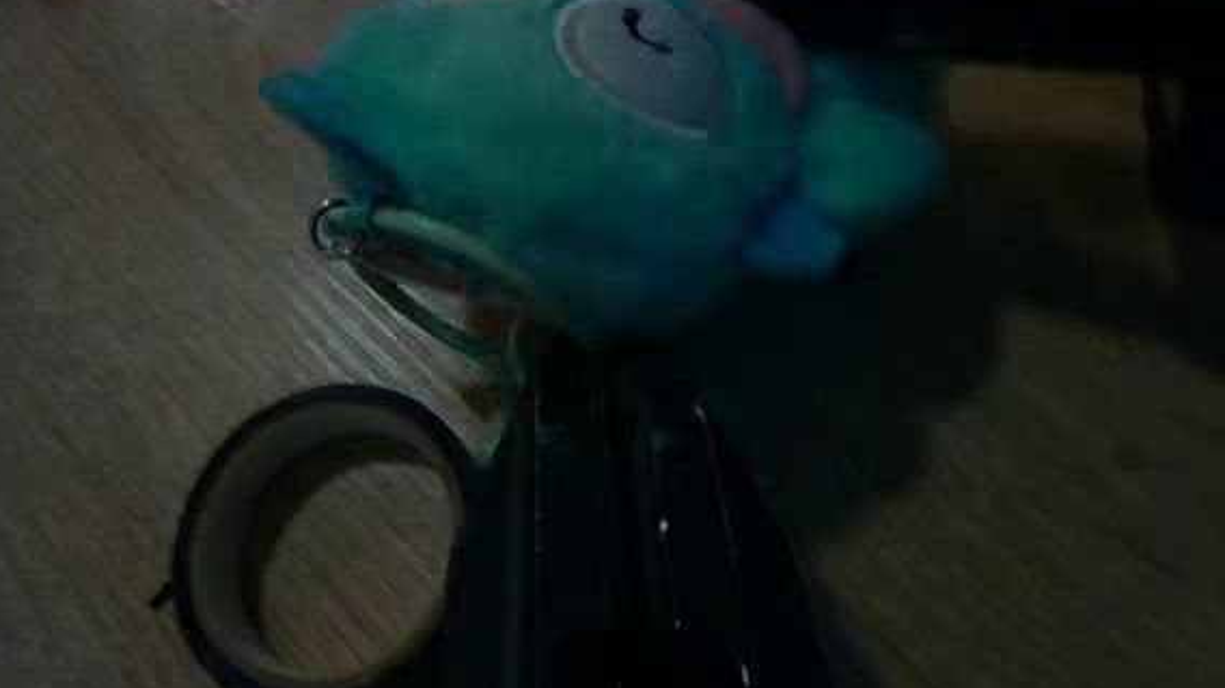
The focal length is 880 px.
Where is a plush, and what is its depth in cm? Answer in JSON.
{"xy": [579, 145], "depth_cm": 9.6}
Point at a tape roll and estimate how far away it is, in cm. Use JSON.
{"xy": [309, 542], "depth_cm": 13.1}
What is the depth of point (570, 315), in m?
0.099
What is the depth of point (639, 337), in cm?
10.5
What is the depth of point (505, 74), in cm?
9.8
